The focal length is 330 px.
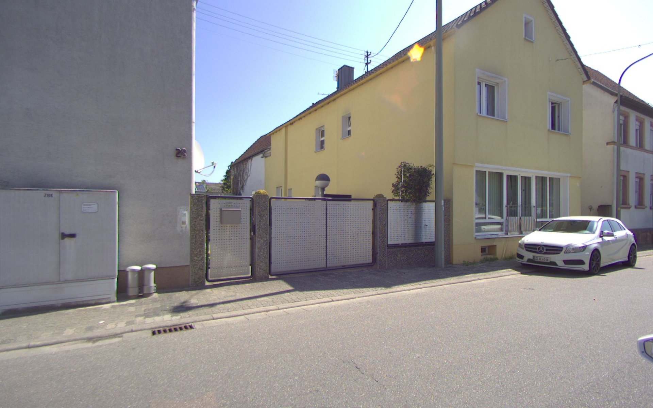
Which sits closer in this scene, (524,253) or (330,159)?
(524,253)

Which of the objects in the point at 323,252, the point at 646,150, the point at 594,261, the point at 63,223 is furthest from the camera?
the point at 646,150

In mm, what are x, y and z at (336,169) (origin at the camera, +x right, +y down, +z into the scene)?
(355, -1648, 15460)

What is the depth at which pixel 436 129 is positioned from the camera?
9259 mm

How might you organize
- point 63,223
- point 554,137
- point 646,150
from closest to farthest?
point 63,223 < point 554,137 < point 646,150

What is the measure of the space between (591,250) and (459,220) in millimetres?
3225

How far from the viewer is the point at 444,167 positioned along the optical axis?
33.1 ft

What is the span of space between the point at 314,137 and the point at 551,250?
1208cm

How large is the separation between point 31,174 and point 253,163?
71.1 feet

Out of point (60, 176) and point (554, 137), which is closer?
point (60, 176)

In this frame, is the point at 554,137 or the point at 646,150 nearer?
the point at 554,137

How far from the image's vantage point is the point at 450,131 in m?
9.91

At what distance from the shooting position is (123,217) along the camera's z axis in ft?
19.0

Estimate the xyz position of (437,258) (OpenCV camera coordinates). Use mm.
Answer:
(2972, 1369, 9147)

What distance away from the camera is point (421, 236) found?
384 inches

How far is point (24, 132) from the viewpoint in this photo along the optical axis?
510 centimetres

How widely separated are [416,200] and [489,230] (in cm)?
362

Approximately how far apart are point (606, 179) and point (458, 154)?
1068cm

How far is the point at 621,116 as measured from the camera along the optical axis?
16.5 meters

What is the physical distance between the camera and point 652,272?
321 inches

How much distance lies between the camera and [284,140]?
20.9 m

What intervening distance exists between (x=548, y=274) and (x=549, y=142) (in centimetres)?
648

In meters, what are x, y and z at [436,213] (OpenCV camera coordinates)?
(2.96, 0.19, 9.21)
